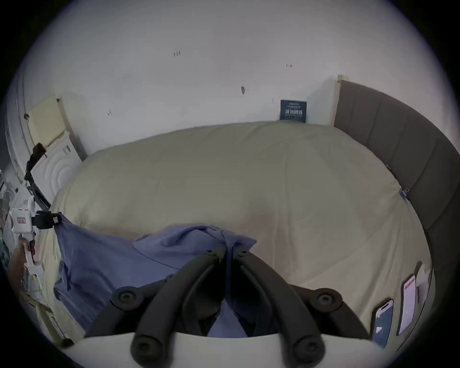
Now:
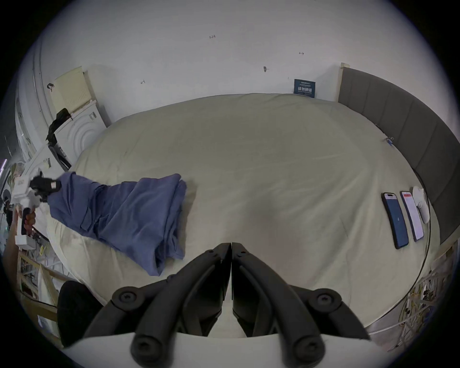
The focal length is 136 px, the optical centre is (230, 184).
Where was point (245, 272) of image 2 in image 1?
on the gripper
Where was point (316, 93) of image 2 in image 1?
[307, 116]
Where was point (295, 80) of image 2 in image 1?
[282, 102]
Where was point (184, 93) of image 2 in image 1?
[152, 125]
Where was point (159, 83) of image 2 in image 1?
[126, 114]
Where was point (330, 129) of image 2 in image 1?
[329, 200]
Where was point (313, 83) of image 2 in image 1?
[304, 104]
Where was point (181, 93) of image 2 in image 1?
[149, 126]
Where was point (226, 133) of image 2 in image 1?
[168, 225]
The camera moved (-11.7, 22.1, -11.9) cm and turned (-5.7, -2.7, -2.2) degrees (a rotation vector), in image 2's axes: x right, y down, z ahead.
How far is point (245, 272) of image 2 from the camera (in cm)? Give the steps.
Match in image 1: it moves with the camera, so can't triangulate
Estimated depth: about 6.1 cm
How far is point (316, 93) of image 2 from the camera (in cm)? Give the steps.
Match in image 1: (307, 116)
Lens distortion: too large to triangulate
Estimated depth: about 76.5 cm
